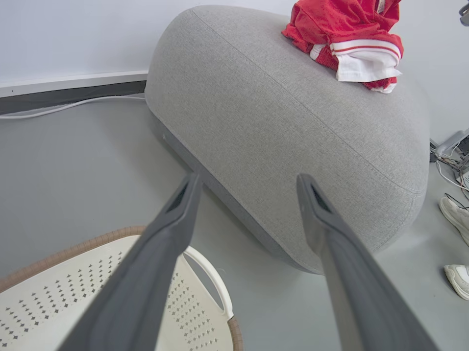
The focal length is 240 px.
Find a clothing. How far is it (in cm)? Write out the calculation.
Position in the image: (344, 28)
Opposite edges: (296, 47), (403, 47)
Size in pixels = 403 - 296 = 107 px
Physical size ~ 17.6 cm
Distance from the camera = focal length * physical size / size in pixels = 240 * 17.6 / 107 = 39.5 cm
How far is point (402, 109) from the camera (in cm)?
47.4
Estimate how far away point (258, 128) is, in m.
0.383
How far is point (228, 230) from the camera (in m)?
0.547
